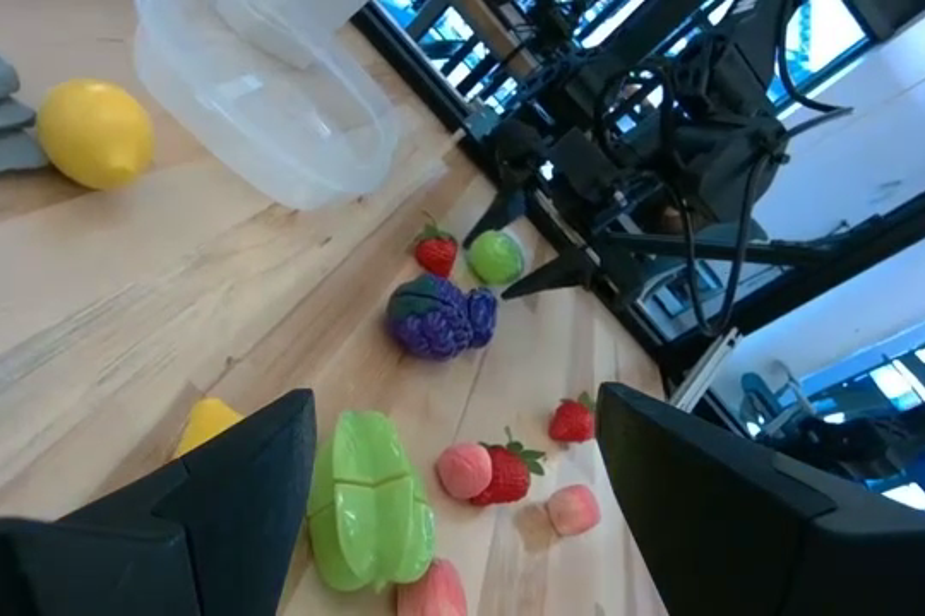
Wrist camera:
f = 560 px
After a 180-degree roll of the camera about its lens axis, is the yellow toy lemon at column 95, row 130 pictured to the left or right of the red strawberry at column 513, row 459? right
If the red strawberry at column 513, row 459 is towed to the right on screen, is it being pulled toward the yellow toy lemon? no
